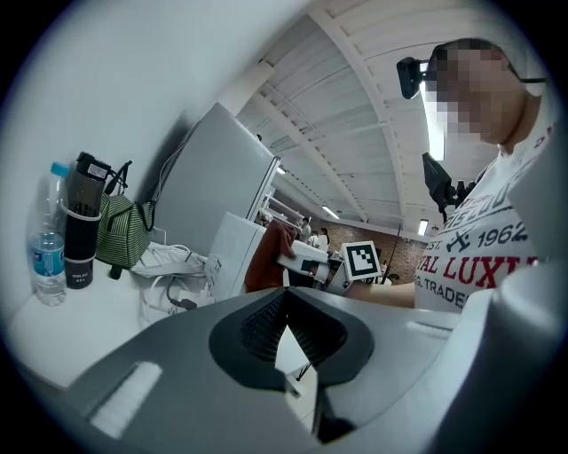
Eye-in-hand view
Range to the point at [189, 240]?
[1] 17 cm [2] 9 cm [3] 32 cm [4] 60 cm
Answer: 4
What's the z-distance of the point at [190, 177] from the camera?
[1] 97 cm [2] 53 cm
Answer: 2
am i right that the point at [220, 287] is further from camera than the point at [390, 210]
[1] Yes [2] No
Answer: 2
